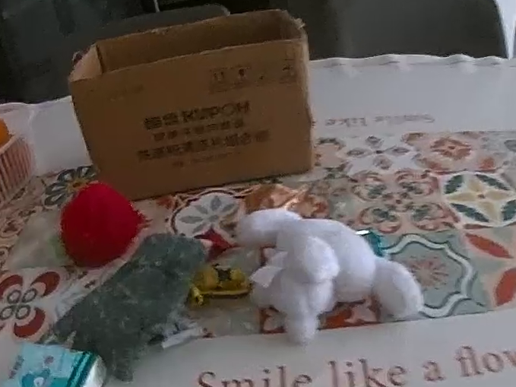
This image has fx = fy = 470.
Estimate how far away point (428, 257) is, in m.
0.390
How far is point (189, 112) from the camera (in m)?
0.436
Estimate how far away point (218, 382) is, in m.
0.325
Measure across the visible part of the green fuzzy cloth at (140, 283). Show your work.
Real span ~ 11.1 cm
Edges: (93, 351), (174, 235)
Span in pixels = sqrt((174 - 93)**2 + (351 - 235)**2) = 141 px
